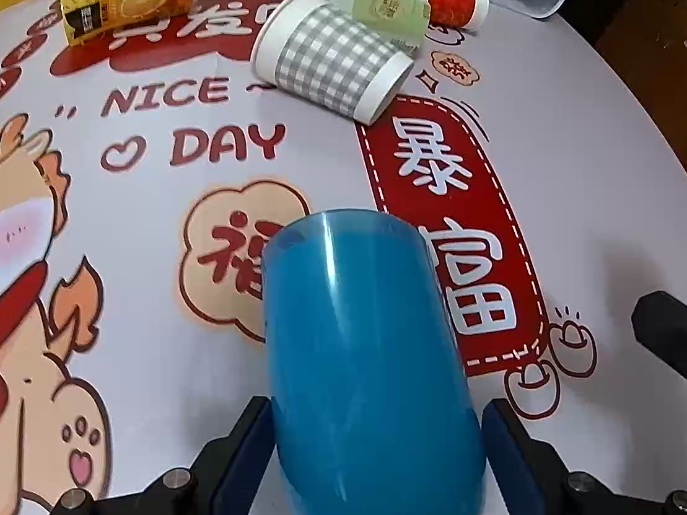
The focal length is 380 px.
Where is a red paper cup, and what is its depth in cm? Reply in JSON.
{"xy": [451, 0], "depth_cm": 29.5}
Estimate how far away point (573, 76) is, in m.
0.401
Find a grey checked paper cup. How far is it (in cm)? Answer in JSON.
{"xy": [334, 56], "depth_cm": 18.3}
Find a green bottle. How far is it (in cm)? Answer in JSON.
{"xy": [371, 6], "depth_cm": 22.7}
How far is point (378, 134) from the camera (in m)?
0.235
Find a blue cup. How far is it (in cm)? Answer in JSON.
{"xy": [371, 378], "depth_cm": 9.9}
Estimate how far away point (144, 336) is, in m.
0.150
